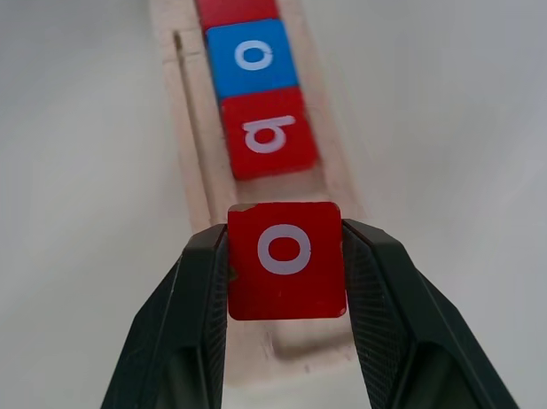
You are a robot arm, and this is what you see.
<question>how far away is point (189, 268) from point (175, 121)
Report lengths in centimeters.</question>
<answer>Somewhere around 7.2 cm.</answer>
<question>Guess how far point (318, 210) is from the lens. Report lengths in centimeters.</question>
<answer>9.7 cm or so.</answer>
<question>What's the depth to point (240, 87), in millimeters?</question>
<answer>I'd say 122 mm.</answer>
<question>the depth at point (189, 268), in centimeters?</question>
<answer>It's roughly 7.1 cm from the lens.</answer>
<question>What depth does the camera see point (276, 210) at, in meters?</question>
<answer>That's 0.097 m.</answer>
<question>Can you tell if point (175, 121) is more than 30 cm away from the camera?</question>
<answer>nope</answer>
